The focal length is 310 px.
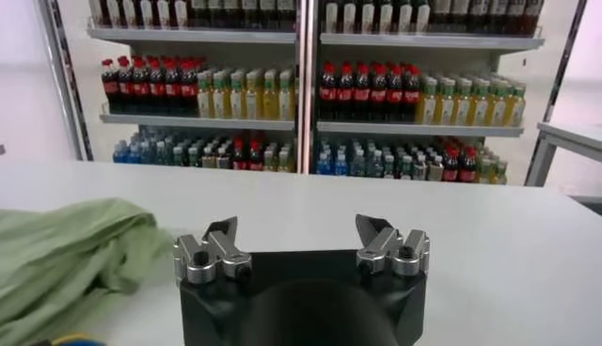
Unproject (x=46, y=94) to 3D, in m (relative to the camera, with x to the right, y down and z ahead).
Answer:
(-1.665, -0.515, 1.972)

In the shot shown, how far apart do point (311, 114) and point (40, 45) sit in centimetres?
185.8

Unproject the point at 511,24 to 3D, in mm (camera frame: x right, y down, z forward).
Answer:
(831, -600, 1226)

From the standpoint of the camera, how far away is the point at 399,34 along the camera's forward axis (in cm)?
124.3

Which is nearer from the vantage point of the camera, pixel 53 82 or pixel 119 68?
pixel 119 68

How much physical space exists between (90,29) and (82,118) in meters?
1.096

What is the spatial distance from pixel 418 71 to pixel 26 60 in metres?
2.279

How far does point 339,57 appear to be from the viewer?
150.3 cm

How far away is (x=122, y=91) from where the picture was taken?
1.358m

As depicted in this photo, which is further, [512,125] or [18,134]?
[18,134]

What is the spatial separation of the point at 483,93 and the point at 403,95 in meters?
0.322

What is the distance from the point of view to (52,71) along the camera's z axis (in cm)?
195.6

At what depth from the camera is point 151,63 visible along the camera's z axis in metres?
1.366

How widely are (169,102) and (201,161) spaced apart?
0.298 metres

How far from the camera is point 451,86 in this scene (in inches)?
49.81

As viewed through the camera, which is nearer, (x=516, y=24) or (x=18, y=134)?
(x=516, y=24)

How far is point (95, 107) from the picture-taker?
6.930 ft

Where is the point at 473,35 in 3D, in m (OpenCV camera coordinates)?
(0.681, -0.559, 1.229)

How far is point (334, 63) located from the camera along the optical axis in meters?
1.509

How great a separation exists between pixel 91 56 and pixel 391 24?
1901 millimetres

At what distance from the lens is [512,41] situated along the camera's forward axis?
1204mm
